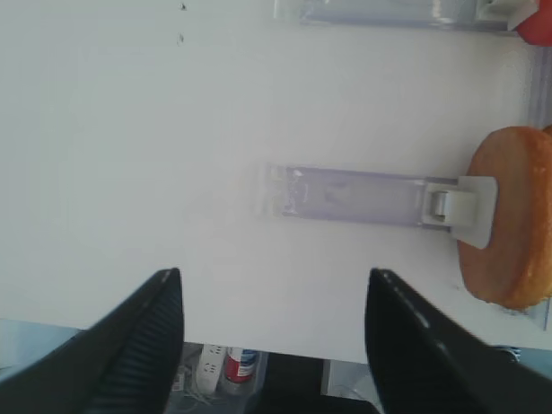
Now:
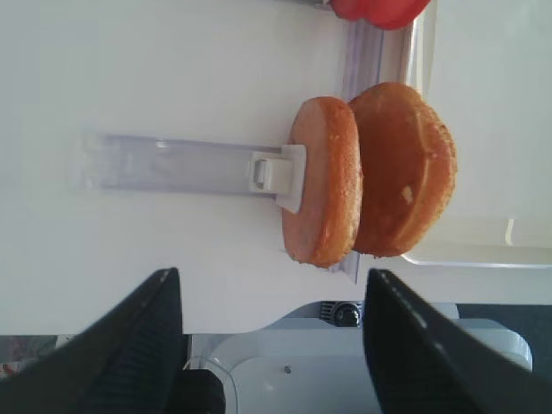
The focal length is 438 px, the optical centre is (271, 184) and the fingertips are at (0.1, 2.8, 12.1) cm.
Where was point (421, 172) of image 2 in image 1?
out of view
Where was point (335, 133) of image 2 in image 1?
[540, 165]
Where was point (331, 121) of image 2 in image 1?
[534, 153]
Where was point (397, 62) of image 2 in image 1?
out of view
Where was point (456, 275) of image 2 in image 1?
out of view
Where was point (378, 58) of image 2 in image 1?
out of view
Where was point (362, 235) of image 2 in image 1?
out of view
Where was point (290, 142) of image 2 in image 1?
[471, 173]
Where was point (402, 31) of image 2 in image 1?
out of view
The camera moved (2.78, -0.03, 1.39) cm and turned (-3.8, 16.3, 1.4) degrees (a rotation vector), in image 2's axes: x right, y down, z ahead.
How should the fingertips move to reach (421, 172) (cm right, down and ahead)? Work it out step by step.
Same point in image 1: out of view, so can't triangulate
Depth: about 20.9 cm
Right of the camera = (x - centre x) * depth / focal length = (421 - 271) * 20.9 / 438 = 7.2 cm
Down from the camera = (y - centre y) * depth / focal length = (172 - 184) * 20.9 / 438 = -0.6 cm
Offset = (right, down, depth) - fingertips = (7.2, -0.6, 20.9) - (0.1, 2.8, 12.1) = (7.1, -3.4, 8.8) cm
Between the fingers? no
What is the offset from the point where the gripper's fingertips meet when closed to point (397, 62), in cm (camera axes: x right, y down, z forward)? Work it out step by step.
Same point in image 1: out of view, so can't triangulate
Depth: about 29.7 cm
Right of the camera = (x - centre x) * depth / focal length = (397 - 271) * 29.7 / 438 = 8.5 cm
Down from the camera = (y - centre y) * depth / focal length = (62 - 184) * 29.7 / 438 = -8.3 cm
Offset = (right, down, depth) - fingertips = (8.5, -8.3, 29.7) - (0.1, 2.8, 12.1) = (8.4, -11.1, 17.6) cm
Between the fingers? no
